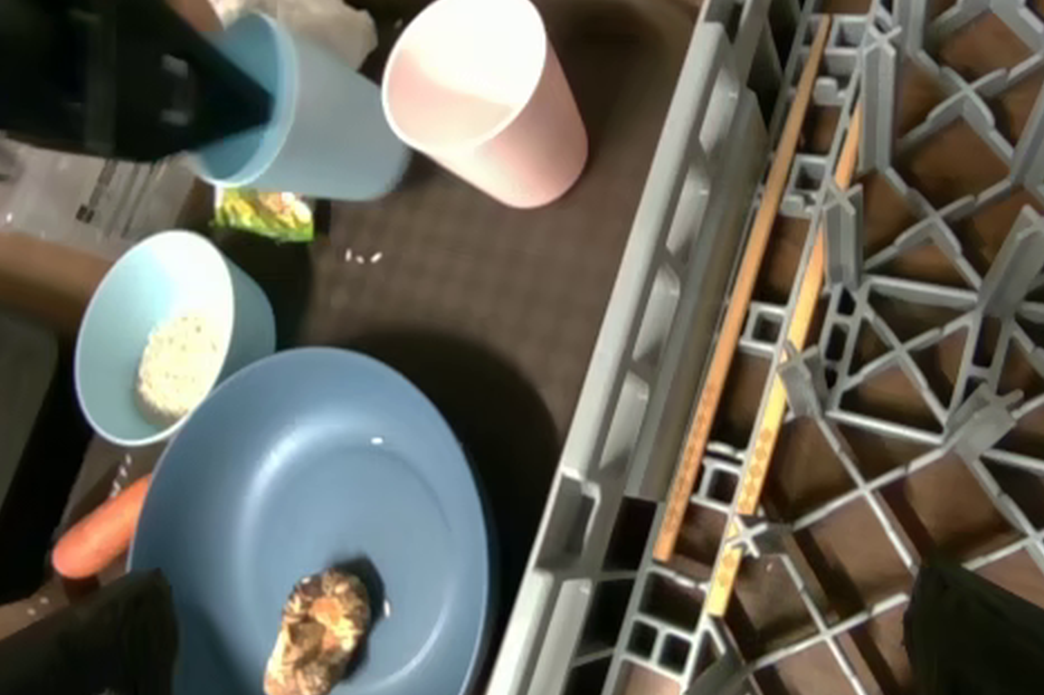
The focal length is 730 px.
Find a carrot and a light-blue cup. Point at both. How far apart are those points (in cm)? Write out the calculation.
Carrot: pixel (95, 539), depth: about 40.6 cm
Light-blue cup: pixel (329, 153), depth: about 32.9 cm
Gap across the image: about 25.0 cm
Depth gap = 40.6 - 32.9 = 7.7 cm
Total distance = sqrt(gap across the image^2 + depth gap^2) = sqrt(25.0^2 + 7.7^2) = 26.2 cm
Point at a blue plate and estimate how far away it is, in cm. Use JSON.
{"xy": [314, 481], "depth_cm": 37.9}
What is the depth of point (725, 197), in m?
0.279
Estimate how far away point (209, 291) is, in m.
0.425
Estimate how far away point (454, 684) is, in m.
0.310
